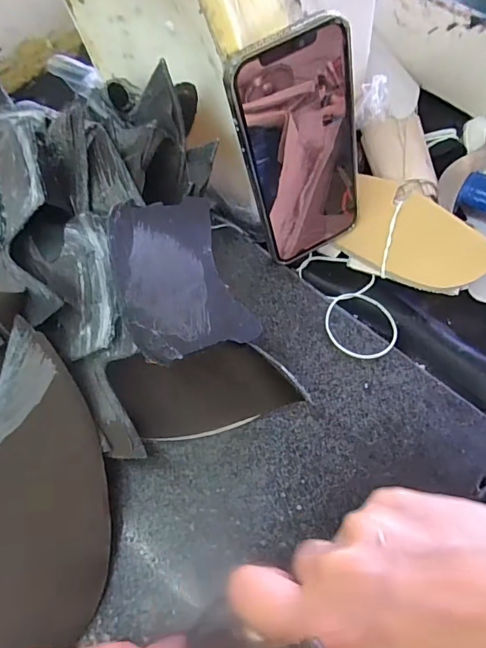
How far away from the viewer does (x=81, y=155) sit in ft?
0.870

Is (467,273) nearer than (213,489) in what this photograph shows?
No

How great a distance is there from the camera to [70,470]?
0.824 ft

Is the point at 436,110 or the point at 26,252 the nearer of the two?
the point at 26,252

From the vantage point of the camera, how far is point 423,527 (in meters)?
0.160

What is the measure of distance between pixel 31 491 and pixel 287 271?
0.221 meters

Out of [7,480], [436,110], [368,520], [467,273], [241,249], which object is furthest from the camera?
[436,110]

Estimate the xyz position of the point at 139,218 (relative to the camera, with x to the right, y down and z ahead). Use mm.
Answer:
(-53, -55, 235)

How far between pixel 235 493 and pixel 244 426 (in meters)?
0.041

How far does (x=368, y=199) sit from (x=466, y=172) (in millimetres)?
89

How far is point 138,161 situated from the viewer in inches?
10.79

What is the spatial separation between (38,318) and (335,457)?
0.637ft

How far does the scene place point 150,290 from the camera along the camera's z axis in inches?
9.11

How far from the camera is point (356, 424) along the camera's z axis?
0.925ft

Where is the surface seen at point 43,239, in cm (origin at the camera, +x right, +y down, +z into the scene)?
(-12.3, -5.2, 28.1)

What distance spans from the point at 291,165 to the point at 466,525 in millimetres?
221

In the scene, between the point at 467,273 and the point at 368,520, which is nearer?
the point at 368,520

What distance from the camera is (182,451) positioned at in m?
0.277

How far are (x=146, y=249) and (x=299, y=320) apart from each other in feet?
0.424

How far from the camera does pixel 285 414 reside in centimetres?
28.6

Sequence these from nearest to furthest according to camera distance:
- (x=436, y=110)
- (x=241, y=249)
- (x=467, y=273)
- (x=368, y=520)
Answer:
(x=368, y=520) → (x=467, y=273) → (x=241, y=249) → (x=436, y=110)

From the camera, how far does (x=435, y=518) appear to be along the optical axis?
0.164 metres

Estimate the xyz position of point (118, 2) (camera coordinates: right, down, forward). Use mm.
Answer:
(-78, -202, 290)
